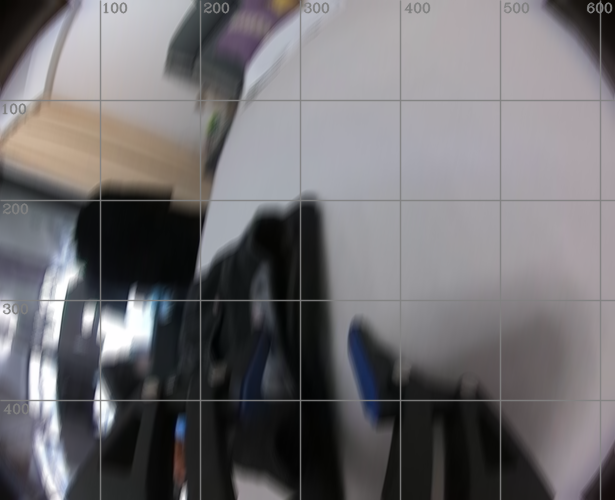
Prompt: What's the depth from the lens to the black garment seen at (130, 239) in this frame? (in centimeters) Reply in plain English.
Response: The camera's distance to the black garment seen at (130, 239) comes out to 95.7 centimetres.

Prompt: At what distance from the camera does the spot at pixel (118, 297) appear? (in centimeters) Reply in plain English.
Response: From where the picture was taken, the spot at pixel (118, 297) is about 184.4 centimetres away.

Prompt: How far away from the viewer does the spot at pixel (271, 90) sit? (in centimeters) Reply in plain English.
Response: Relative to the camera, the spot at pixel (271, 90) sits at a depth of 58.3 centimetres.

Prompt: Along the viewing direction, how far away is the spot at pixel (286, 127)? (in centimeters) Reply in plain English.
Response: From where the picture was taken, the spot at pixel (286, 127) is about 34.7 centimetres away.

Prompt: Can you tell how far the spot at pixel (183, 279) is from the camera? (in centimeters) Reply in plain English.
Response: The estimated depth of the spot at pixel (183, 279) from the camera is 114.7 centimetres.

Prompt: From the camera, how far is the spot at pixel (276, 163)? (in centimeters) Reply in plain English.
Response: The depth at the spot at pixel (276, 163) is 31.6 centimetres.

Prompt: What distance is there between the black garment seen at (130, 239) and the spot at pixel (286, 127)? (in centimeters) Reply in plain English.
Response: In the real scene, the black garment seen at (130, 239) and the spot at pixel (286, 127) are separated by 106.1 centimetres, point to point.

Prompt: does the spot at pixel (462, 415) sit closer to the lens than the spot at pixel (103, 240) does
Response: yes

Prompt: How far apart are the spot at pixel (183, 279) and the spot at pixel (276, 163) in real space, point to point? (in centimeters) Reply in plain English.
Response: Measured in 3D, the distance from the spot at pixel (183, 279) to the spot at pixel (276, 163) is 106.2 centimetres.

